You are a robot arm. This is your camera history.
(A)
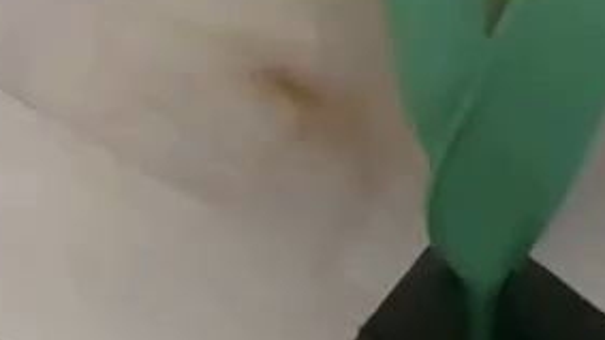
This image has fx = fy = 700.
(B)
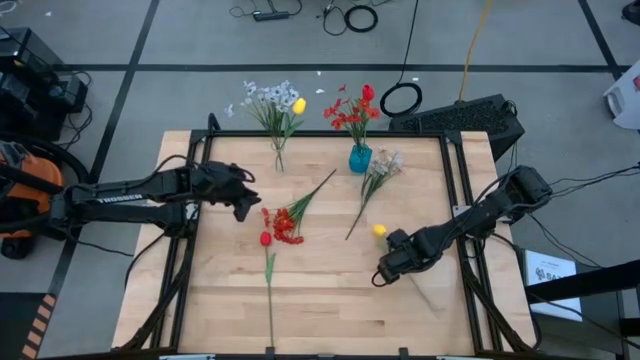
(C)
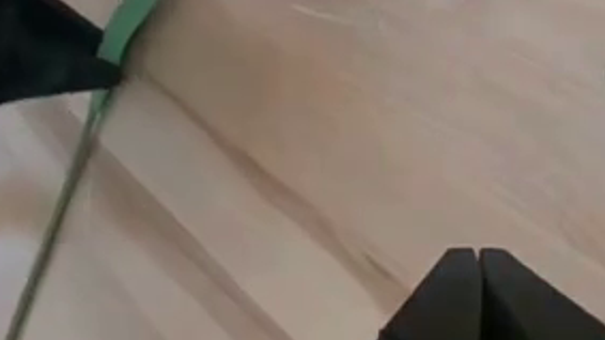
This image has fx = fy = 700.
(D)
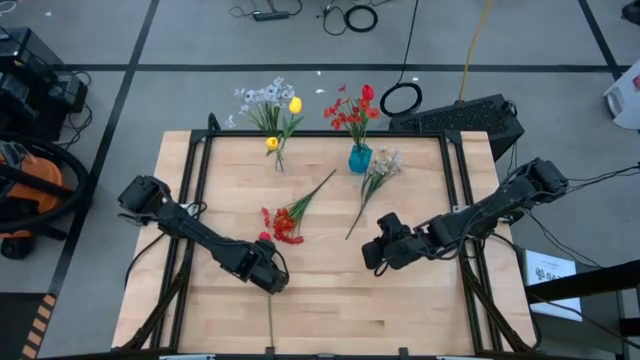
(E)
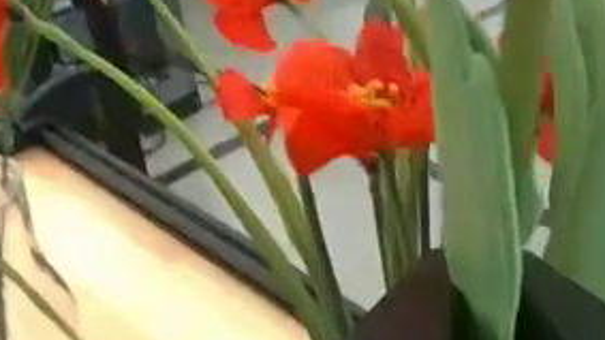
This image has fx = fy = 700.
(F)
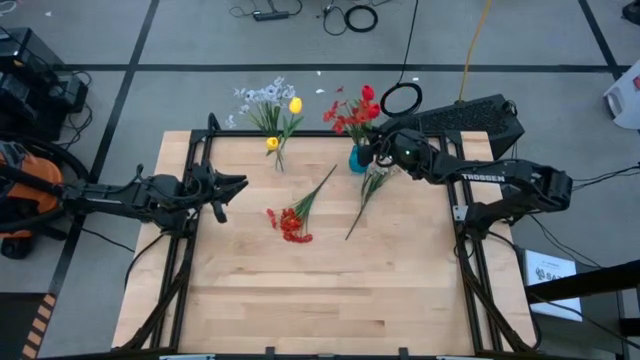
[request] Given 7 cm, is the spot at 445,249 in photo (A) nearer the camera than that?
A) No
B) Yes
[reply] A) No
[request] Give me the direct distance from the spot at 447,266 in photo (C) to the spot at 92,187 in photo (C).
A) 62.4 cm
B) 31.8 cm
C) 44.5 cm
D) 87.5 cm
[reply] B) 31.8 cm
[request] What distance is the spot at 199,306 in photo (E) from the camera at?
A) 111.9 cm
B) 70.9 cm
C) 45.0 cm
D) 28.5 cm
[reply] C) 45.0 cm
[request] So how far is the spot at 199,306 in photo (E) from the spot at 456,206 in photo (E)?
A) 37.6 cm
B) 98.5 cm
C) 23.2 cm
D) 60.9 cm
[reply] A) 37.6 cm
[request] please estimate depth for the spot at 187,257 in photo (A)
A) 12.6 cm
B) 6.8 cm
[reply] A) 12.6 cm
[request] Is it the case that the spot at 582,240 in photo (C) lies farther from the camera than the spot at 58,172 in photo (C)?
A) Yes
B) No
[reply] B) No
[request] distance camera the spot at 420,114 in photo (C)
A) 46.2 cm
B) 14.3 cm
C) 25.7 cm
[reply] C) 25.7 cm
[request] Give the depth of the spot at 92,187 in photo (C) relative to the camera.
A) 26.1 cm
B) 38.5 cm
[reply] B) 38.5 cm
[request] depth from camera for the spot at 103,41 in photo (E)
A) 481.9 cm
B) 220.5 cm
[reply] B) 220.5 cm
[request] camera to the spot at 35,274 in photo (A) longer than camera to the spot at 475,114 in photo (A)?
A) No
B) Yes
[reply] B) Yes
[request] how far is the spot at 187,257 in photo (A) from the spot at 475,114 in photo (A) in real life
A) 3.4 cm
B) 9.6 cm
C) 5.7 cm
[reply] C) 5.7 cm
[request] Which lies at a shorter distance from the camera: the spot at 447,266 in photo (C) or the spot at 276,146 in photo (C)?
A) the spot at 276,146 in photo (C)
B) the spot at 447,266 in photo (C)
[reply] B) the spot at 447,266 in photo (C)
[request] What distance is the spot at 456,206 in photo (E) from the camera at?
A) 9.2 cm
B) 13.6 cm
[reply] A) 9.2 cm
